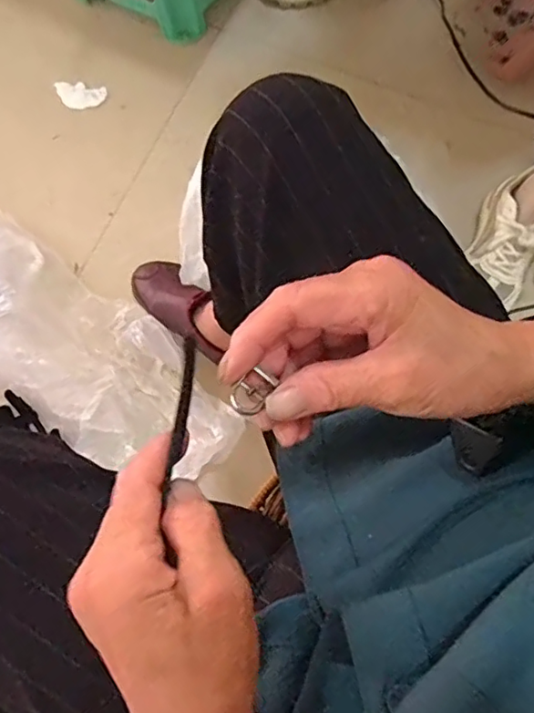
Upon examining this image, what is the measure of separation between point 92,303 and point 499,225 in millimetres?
582

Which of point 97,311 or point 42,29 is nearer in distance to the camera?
point 97,311

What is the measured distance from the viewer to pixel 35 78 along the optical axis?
38.68 inches

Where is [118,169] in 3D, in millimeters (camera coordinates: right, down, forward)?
(-239, -303, 926)

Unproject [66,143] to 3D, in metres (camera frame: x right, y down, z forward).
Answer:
(-0.329, -0.350, 0.943)

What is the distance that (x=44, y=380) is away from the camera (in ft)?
2.558

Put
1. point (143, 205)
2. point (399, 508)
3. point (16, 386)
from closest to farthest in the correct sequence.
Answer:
point (399, 508)
point (16, 386)
point (143, 205)

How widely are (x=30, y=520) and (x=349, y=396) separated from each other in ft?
0.820

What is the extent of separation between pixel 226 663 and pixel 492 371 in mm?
155

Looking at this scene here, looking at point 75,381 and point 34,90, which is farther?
point 34,90

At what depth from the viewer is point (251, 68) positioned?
0.974 metres

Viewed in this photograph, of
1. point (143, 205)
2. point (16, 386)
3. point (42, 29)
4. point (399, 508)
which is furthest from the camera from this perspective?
point (42, 29)

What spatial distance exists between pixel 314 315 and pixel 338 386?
31 mm

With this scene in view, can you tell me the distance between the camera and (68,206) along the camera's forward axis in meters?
0.906

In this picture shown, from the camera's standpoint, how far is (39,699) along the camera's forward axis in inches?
13.48

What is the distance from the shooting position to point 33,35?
3.294 feet

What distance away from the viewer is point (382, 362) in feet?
0.766

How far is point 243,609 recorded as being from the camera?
218 mm

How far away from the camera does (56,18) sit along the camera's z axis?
100.3cm

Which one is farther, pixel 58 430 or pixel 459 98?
pixel 459 98

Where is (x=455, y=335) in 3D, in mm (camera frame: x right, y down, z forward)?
(78, -9, 236)

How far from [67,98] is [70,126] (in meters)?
0.052

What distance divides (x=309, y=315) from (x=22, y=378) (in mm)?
643
